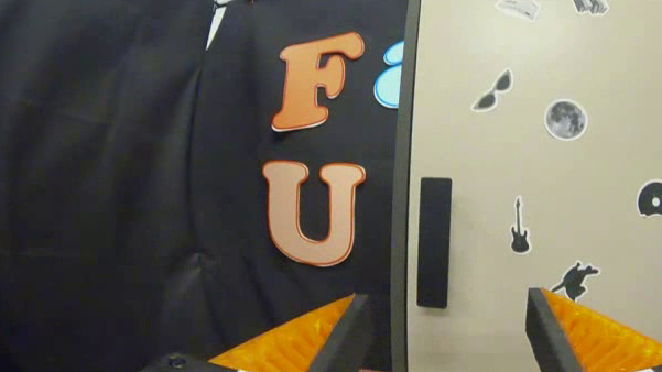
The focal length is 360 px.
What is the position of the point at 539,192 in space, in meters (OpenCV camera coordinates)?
(0.205, 0.012, 0.308)

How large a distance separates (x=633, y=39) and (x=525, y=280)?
1.108 ft

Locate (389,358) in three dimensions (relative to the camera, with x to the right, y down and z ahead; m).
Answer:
(0.114, 0.539, 0.857)

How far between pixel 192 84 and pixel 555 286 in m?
1.233

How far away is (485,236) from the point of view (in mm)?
333

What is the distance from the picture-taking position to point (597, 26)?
0.272 metres

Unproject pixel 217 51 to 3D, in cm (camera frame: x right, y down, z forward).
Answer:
(-45.7, -52.7, 118.2)

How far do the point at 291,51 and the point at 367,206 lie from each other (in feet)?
2.032

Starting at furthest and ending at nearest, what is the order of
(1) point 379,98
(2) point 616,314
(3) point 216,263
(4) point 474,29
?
(3) point 216,263
(1) point 379,98
(4) point 474,29
(2) point 616,314

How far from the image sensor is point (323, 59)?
102.5 cm

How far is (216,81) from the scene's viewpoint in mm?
1155

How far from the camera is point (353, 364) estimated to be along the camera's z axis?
0.124 metres

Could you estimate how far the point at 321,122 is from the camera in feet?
3.264

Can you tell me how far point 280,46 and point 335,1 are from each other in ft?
0.842

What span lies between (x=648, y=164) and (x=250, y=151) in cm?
102.7

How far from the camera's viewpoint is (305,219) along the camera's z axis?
0.977 metres

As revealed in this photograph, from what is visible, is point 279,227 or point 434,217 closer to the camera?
point 434,217

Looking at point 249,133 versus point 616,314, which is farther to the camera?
point 249,133

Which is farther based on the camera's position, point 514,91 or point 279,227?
point 279,227

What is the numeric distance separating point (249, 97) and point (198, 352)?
3.170ft

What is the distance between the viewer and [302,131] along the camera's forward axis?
101.7 cm

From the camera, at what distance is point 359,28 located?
3.283 feet

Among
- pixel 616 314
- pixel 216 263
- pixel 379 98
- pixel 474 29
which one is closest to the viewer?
pixel 616 314
